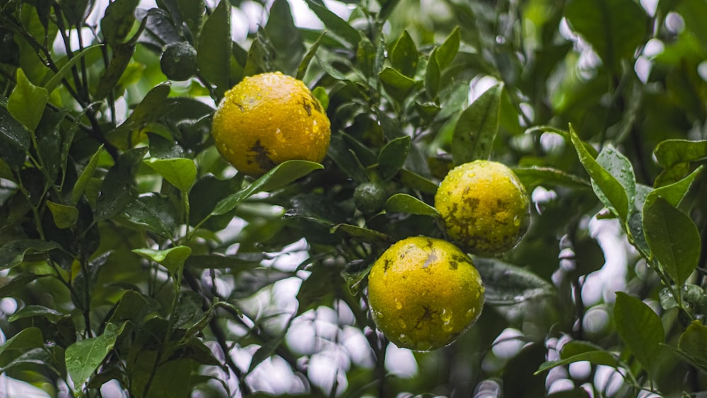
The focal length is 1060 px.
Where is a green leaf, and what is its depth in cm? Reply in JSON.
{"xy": [268, 183], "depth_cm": 57.5}
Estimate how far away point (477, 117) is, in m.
0.643
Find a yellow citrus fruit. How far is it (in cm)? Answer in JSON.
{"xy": [270, 123], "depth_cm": 58.4}
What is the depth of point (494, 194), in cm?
58.7
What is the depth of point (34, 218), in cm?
61.4
